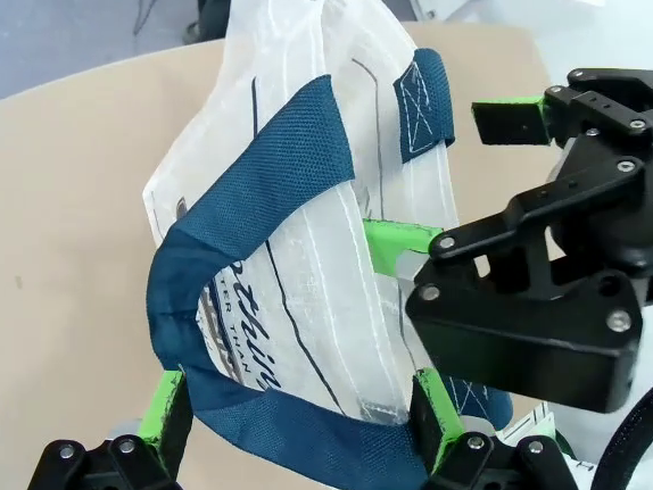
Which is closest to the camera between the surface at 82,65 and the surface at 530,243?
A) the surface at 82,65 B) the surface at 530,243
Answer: B
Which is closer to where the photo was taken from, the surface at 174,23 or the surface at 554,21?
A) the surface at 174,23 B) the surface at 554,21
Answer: B
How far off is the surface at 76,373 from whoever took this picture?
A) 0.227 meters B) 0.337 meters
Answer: B
